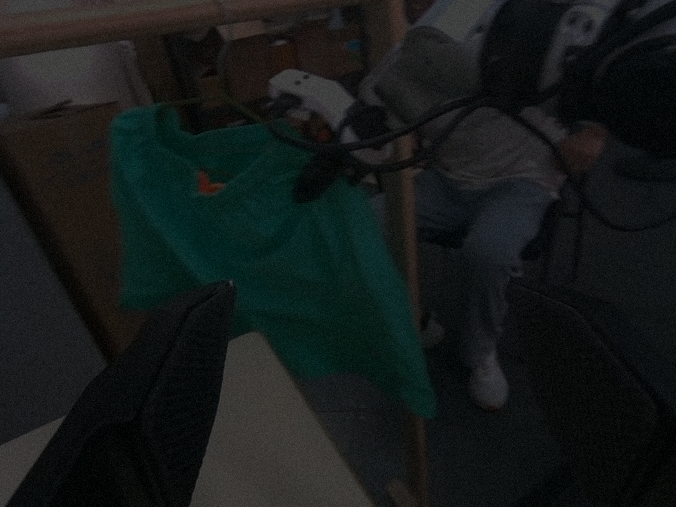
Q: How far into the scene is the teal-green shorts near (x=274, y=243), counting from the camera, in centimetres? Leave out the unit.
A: 44.5
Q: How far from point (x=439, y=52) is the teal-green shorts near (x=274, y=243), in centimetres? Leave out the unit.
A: 24.9
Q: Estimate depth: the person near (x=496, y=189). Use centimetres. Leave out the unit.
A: 113.8
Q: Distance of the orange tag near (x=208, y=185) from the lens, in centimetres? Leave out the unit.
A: 44.0
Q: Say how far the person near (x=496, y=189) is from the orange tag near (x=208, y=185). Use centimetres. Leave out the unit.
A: 90.8
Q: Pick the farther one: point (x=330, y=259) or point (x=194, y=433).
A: point (x=330, y=259)
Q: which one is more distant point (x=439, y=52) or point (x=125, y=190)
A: point (x=125, y=190)
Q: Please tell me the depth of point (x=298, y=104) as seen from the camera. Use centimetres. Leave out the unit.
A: 35.6
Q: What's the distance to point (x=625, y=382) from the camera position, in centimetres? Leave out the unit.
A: 6.4
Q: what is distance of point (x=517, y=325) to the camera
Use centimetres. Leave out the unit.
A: 10.2
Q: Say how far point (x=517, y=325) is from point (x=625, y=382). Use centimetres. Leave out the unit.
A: 3.8
